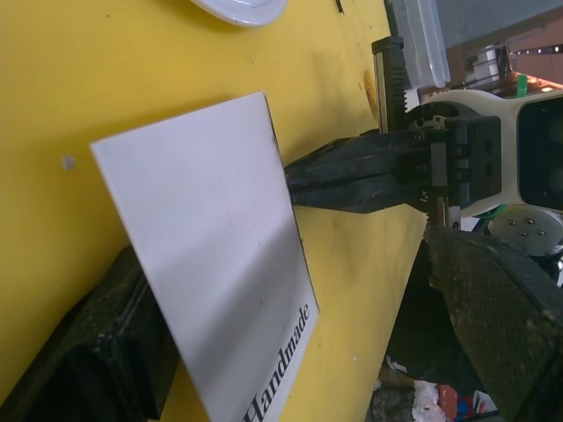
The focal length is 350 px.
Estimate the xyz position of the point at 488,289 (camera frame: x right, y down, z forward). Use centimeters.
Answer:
(4.3, 1.6, 7.1)

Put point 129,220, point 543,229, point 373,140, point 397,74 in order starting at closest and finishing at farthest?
point 129,220 → point 373,140 → point 397,74 → point 543,229

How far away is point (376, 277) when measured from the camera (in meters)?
0.23

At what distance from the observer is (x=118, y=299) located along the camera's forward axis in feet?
0.20

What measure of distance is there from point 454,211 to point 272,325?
98mm

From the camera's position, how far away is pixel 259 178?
99 millimetres

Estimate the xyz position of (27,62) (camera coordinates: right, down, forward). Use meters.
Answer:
(-0.048, -0.029, 0.065)

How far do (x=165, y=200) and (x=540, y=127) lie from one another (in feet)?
0.48

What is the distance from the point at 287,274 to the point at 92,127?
6.6 centimetres

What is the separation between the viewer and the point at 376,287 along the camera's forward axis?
22.2 cm

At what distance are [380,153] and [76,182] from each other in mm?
107

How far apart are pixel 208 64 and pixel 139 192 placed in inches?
2.48

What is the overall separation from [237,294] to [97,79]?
2.29 inches

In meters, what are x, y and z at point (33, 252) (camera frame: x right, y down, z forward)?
(-0.045, 0.007, 0.062)

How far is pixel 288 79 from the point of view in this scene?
0.502 feet

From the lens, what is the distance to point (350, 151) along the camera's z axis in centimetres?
13.2

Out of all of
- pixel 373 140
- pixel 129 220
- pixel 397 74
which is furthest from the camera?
pixel 397 74

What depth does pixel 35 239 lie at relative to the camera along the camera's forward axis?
63 mm

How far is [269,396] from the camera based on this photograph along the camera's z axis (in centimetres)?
9.1

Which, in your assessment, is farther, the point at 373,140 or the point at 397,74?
the point at 397,74

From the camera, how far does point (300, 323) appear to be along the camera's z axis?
11.4cm

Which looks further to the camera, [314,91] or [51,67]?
[314,91]

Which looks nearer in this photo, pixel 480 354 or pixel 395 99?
pixel 480 354
